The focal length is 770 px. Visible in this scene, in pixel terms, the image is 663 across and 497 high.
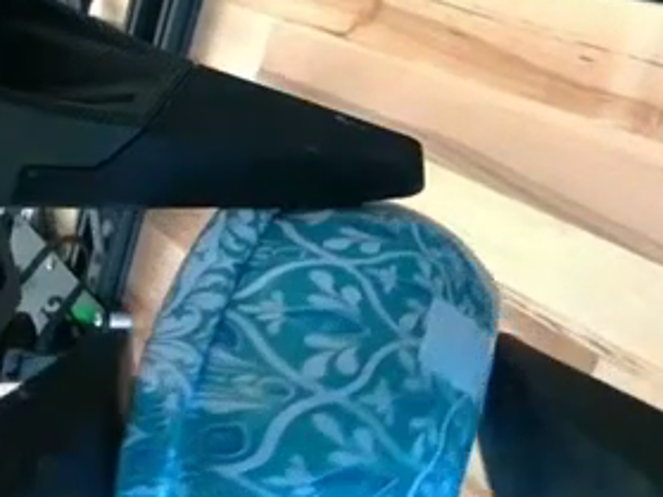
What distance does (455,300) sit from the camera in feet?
0.340

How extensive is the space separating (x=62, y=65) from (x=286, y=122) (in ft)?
0.115

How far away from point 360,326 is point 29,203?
0.045 metres

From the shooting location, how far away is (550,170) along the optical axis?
1.183 ft

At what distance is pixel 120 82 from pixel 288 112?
0.025m

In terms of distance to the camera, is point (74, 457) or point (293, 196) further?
point (293, 196)

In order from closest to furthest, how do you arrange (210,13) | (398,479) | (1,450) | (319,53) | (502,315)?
(1,450), (398,479), (502,315), (319,53), (210,13)

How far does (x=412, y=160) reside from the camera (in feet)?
0.337

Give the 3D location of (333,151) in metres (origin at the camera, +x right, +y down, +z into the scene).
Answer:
(0.000, -0.013, 0.100)

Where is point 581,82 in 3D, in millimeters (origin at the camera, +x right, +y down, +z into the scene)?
(109, -74, 353)

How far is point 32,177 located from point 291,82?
16.60 inches

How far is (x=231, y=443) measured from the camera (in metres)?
0.086

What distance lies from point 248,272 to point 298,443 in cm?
2.3

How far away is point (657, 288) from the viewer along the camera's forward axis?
1.054 feet

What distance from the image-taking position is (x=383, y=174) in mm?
102

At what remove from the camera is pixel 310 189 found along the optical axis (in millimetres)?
101

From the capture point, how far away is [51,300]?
24.77 inches

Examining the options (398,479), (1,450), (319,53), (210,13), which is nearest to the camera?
(1,450)

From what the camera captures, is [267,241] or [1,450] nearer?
[1,450]

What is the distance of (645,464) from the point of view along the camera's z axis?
2.81 inches

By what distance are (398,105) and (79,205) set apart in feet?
1.147

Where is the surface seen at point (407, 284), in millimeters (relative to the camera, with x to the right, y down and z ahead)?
(10, 5, 101)

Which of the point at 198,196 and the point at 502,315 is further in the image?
the point at 502,315
